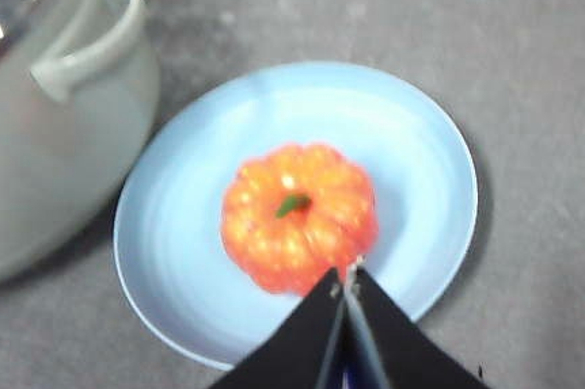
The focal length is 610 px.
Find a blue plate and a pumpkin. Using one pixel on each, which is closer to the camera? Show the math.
Blue plate: pixel (186, 289), depth ≈ 33.3 cm
Pumpkin: pixel (297, 220), depth ≈ 29.0 cm
Depths: 29.0 < 33.3
Answer: pumpkin
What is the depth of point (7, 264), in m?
0.32
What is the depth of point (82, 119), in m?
0.31
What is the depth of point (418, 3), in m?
0.45
